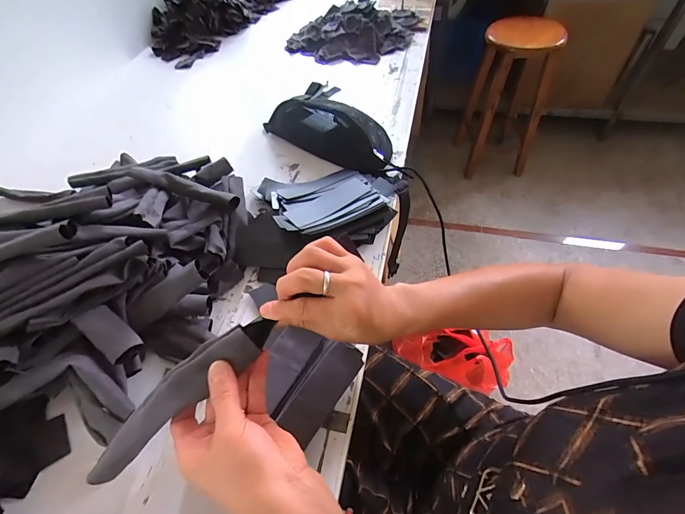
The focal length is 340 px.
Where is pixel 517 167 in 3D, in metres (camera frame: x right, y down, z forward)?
(0.900, -0.457, 1.764)

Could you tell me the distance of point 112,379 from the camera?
0.400 meters

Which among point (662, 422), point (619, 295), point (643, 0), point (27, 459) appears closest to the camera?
point (662, 422)

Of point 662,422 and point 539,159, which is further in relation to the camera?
point 539,159

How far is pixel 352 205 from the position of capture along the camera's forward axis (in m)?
0.560

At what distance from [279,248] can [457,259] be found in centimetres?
130.3

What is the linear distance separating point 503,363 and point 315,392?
73.4 centimetres

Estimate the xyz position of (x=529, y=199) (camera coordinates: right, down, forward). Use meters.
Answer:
(0.950, -0.293, 1.741)

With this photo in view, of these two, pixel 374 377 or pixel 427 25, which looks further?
pixel 427 25

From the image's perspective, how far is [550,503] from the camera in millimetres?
243

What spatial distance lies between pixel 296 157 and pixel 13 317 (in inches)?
19.91

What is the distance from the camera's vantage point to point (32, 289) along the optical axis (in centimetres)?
38.3

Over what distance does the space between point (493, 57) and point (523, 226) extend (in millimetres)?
844

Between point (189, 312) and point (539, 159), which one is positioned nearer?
point (189, 312)

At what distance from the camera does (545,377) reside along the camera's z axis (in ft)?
3.796

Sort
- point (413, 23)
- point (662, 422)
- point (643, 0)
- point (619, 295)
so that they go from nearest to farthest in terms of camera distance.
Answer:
point (662, 422) → point (619, 295) → point (413, 23) → point (643, 0)

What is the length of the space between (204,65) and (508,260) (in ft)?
4.836

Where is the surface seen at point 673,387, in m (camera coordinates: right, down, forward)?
(0.233, 0.092, 0.242)

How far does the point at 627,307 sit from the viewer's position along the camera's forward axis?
338mm

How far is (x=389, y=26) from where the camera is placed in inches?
39.58

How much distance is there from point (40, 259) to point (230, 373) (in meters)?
0.287

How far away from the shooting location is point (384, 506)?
0.475 m

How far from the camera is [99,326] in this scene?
1.315 ft
